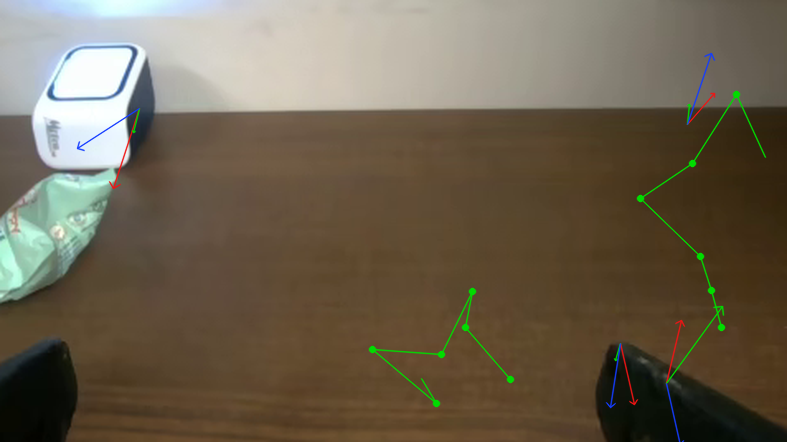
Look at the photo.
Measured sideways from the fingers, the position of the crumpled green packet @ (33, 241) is 7.8 in left.
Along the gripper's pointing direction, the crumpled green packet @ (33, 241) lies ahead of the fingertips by 8.9 in.
